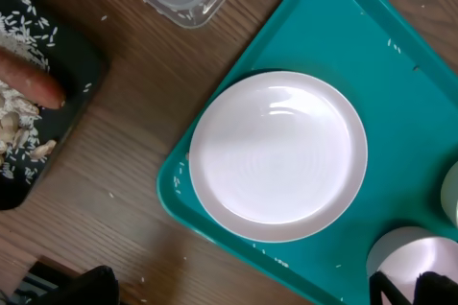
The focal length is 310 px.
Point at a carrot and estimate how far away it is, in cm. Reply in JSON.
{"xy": [16, 71], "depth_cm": 25.8}
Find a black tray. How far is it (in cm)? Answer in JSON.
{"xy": [73, 105], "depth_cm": 29.5}
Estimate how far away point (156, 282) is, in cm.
38.1
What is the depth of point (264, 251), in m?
0.382
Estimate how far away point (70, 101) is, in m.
0.293
